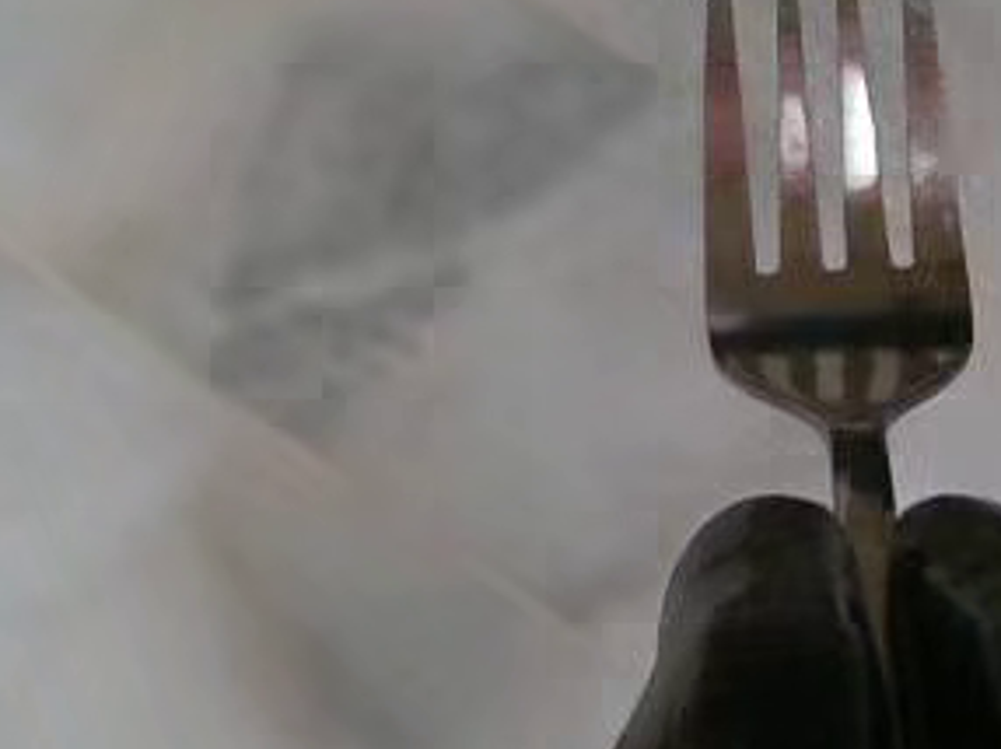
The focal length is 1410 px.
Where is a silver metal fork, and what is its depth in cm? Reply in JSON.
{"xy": [841, 348], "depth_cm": 11.7}
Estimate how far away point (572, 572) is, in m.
0.669
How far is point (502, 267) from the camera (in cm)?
69.9
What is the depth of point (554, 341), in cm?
69.0
